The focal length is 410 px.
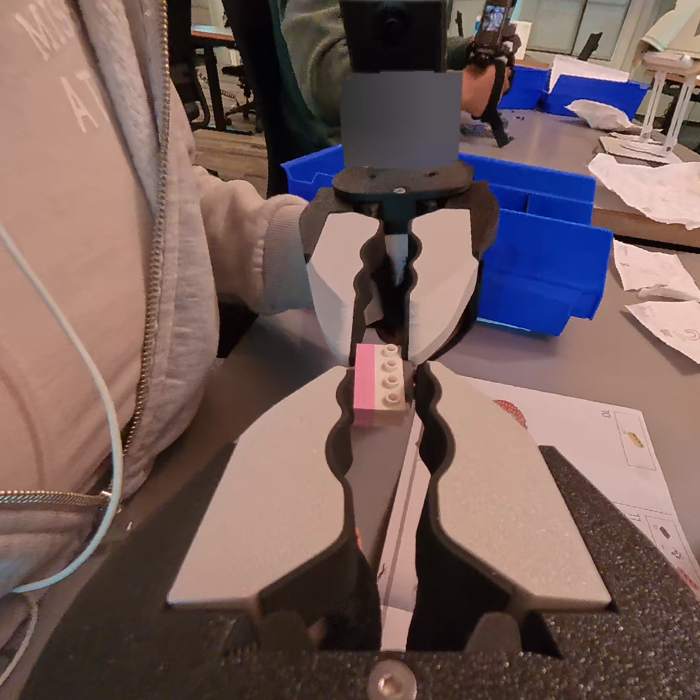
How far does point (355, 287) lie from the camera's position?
0.533 feet

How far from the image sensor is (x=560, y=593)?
2.18 inches

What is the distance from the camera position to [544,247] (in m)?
0.332

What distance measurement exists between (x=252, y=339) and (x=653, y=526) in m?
0.318

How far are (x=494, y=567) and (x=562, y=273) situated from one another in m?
0.332

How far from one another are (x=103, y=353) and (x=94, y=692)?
171mm

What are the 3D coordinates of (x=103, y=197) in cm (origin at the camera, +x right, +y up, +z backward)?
(-10.7, 6.5, -20.9)

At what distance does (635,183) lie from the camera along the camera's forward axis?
649mm

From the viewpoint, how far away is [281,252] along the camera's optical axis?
0.947ft

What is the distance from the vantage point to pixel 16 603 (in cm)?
18.7

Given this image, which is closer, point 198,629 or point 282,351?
point 198,629

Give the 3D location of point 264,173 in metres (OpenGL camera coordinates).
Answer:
(-0.580, 1.237, -3.275)

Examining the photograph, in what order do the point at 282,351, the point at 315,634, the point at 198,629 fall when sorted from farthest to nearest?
the point at 282,351, the point at 315,634, the point at 198,629

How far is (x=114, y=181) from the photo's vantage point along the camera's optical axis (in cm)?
21.5

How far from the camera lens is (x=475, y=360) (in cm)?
35.2

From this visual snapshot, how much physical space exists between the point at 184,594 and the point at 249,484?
0.023 meters

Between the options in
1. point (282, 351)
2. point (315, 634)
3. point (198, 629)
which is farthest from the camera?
point (282, 351)

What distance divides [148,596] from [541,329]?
38.1 centimetres

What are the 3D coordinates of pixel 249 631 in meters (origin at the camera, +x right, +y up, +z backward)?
(-0.015, -0.043, -0.059)

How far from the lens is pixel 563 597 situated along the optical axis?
5.5 centimetres

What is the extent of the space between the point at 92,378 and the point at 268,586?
0.159 meters

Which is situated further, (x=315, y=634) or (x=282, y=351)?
(x=282, y=351)
